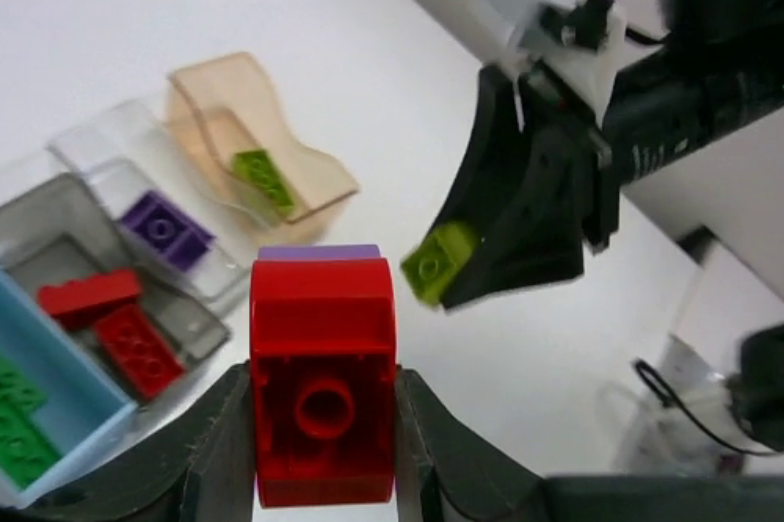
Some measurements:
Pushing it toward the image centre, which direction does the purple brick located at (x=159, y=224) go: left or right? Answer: right
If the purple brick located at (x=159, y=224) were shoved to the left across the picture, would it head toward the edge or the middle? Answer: the edge
